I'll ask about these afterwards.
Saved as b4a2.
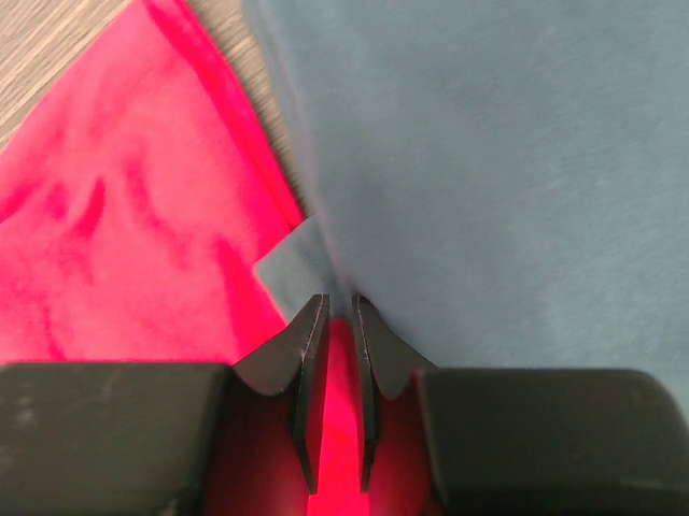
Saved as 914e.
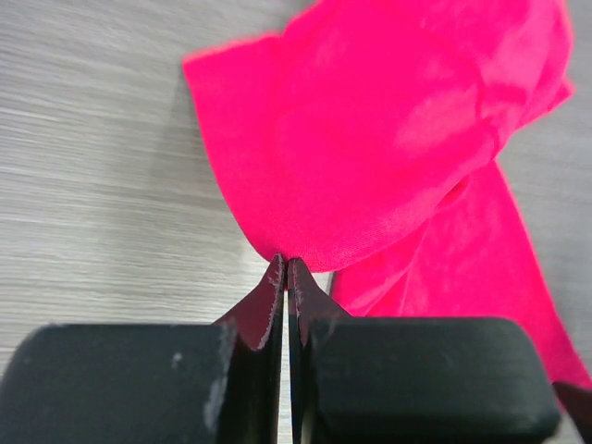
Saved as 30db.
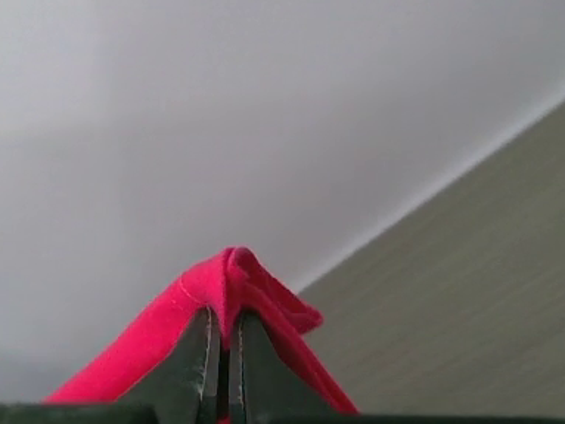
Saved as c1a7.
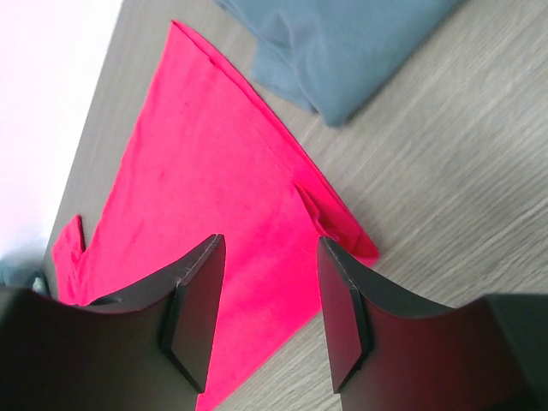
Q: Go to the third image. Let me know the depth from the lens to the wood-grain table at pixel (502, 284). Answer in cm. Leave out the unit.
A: 63.2
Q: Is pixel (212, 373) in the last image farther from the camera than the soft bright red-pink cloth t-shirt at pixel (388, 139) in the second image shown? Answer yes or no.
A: yes
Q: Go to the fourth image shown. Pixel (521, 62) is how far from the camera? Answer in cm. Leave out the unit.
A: 15.5
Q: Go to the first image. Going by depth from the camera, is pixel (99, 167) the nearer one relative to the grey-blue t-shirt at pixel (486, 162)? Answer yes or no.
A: no
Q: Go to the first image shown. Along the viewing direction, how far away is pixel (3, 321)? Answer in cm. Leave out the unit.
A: 20.2
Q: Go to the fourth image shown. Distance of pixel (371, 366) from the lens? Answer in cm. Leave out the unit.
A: 6.8
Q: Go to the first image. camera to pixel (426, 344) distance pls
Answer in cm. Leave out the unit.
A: 13.2
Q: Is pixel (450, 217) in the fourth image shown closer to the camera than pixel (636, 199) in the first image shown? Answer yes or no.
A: no
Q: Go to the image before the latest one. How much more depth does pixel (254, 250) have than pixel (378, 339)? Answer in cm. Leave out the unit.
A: 12.2
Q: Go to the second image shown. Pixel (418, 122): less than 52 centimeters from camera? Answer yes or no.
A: yes
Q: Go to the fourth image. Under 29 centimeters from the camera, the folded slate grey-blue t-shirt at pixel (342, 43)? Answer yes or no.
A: yes
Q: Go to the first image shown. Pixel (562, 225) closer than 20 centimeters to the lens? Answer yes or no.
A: yes
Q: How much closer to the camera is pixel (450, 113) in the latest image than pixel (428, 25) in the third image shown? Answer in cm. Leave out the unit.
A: 47.8
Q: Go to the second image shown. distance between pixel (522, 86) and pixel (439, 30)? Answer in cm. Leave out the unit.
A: 7.9
